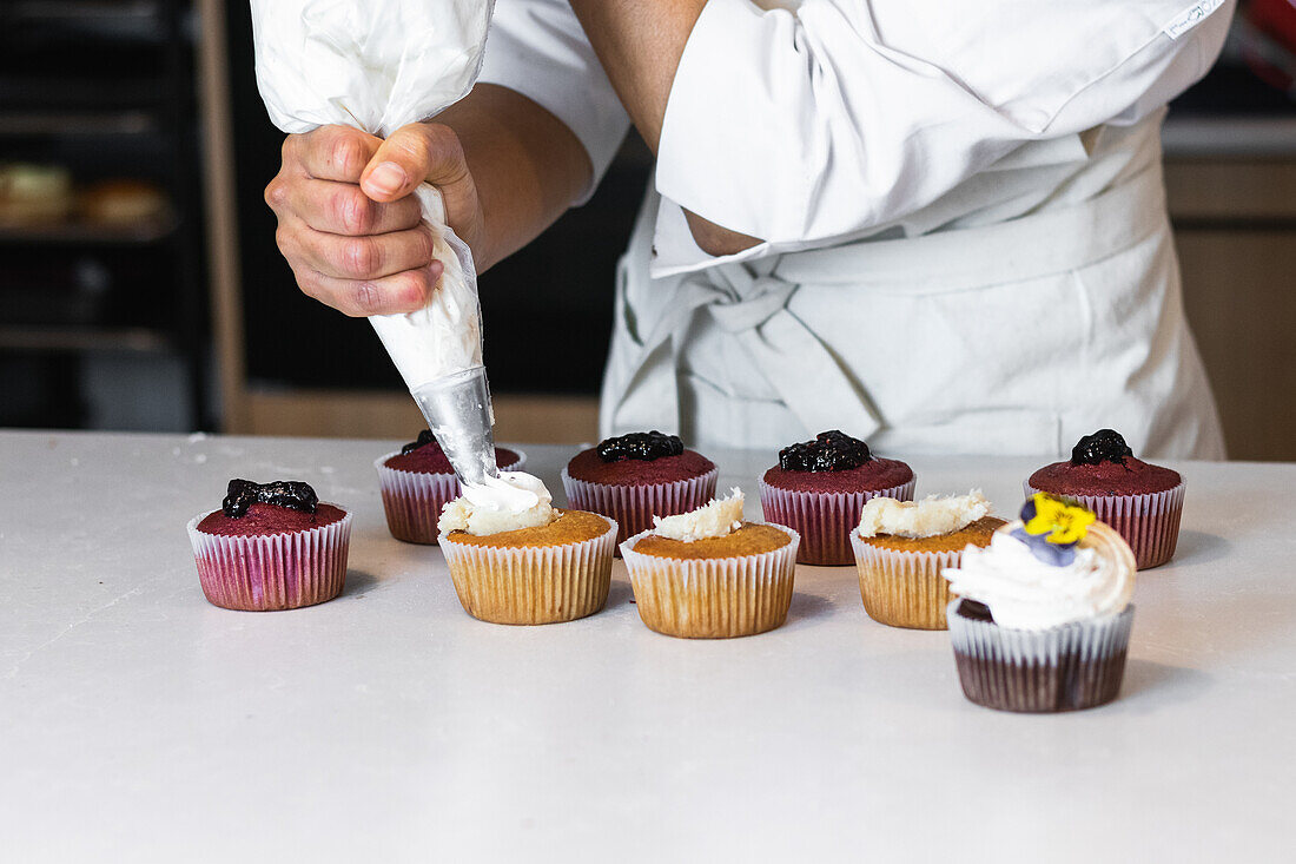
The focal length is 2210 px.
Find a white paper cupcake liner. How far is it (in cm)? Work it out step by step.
Location: (1040, 661)
Edge pixels: (957, 663), (1124, 661)
Apparent size = √((1124 − 957)² + (663 − 661)²) = 167 px
Physical size ≈ 6.3 cm
Distance from the camera = focal length × physical size ÷ apparent size = 2210 × 6.3 ÷ 167 = 83.4 cm
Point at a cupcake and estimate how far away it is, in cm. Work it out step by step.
Location: (1044, 609)
Edge pixels: (1015, 708), (1075, 503)
Apparent size = √((1075 − 1015)² + (708 − 503)²) = 214 px
Physical size ≈ 8.0 cm
Distance from the camera = focal length × physical size ÷ apparent size = 2210 × 8.0 ÷ 214 = 82.6 cm
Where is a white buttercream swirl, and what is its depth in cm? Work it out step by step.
Location: (1045, 581)
Edge pixels: (945, 578), (1132, 579)
Apparent size = √((1132 − 945)² + (579 − 578)²) = 187 px
Physical size ≈ 7.1 cm
Distance from the camera = focal length × physical size ÷ apparent size = 2210 × 7.1 ÷ 187 = 83.9 cm
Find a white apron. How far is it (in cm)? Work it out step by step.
Location: (932, 332)
Edge pixels: (610, 363), (1181, 311)
Apparent size = √((1181 − 610)² + (363 − 311)²) = 573 px
Physical size ≈ 31.8 cm
Distance from the camera = focal length × physical size ÷ apparent size = 2210 × 31.8 ÷ 573 = 122.6 cm
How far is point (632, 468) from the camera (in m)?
1.077
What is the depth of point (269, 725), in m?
0.846
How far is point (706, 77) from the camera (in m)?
1.077
